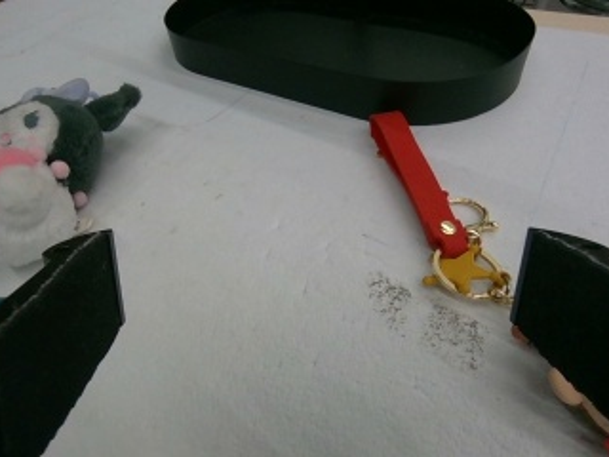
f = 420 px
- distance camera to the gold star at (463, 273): 18 cm
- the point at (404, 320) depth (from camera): 17 cm
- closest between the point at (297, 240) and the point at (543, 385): The point at (543, 385)
